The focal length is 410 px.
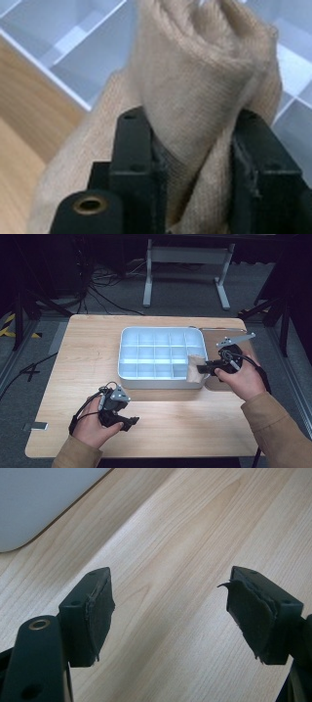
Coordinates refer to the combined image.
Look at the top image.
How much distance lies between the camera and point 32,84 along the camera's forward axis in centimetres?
31.3

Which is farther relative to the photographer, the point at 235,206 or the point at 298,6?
the point at 298,6

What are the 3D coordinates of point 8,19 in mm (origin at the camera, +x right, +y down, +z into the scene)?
(-102, -67, 275)

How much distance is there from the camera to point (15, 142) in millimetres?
293

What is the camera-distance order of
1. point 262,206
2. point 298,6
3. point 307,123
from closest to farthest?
point 262,206 < point 307,123 < point 298,6

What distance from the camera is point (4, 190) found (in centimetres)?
27.7

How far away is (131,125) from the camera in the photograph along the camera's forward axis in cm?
8.9

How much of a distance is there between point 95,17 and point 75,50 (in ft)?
0.28

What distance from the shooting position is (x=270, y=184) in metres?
0.07

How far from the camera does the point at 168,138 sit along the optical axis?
8.8 centimetres

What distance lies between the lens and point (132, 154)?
77 mm

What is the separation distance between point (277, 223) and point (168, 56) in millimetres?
39

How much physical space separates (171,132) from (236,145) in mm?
14

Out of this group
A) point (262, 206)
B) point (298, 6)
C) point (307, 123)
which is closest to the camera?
point (262, 206)

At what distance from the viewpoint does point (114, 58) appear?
286mm

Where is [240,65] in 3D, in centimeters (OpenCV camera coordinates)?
(1.6, -1.0, 7.9)

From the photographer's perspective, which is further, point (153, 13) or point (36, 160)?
point (36, 160)

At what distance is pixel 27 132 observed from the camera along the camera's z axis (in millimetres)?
295

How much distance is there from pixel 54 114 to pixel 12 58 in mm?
70

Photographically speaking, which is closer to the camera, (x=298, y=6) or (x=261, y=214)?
(x=261, y=214)

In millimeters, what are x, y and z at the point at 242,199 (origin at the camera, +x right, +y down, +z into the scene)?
(17, 16, 80)

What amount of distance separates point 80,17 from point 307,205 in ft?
0.94
